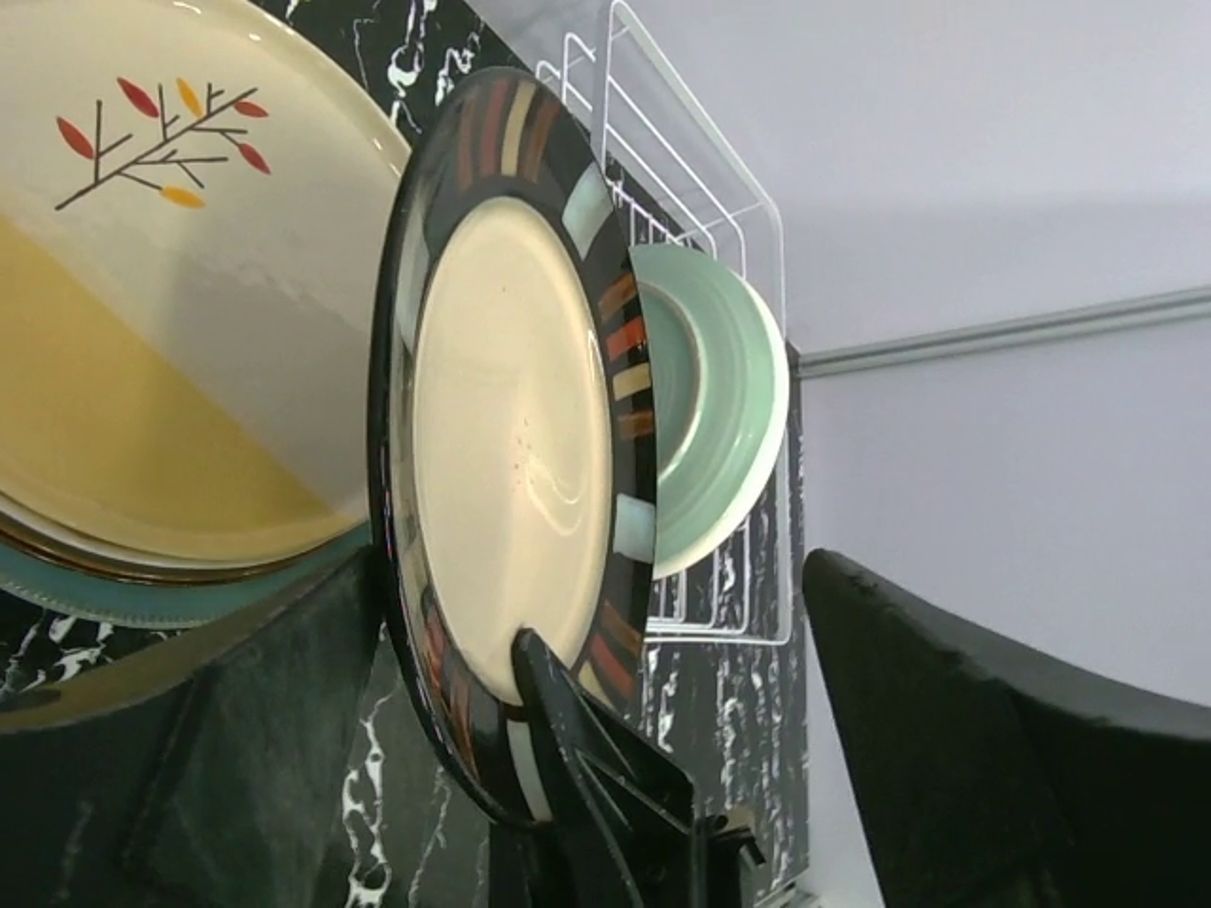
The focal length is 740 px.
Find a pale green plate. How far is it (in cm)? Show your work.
Pixel: (721, 373)
Edge pixels: (705, 253), (727, 536)
Span in the image = √((727 - 705)² + (536 - 253)²) = 284 px
Actual span ≈ 15.7 cm
Depth = focal length · actual span / span in the image = 740 · 15.7 / 284 = 40.9 cm
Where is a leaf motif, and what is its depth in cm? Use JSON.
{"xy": [72, 137], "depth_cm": 23.0}
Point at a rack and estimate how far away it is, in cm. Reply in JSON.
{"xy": [640, 84], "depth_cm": 57.8}
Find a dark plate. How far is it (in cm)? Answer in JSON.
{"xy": [473, 161], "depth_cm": 19.1}
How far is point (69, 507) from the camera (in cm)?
22.0
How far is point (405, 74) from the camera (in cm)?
46.1
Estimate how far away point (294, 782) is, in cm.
10.4
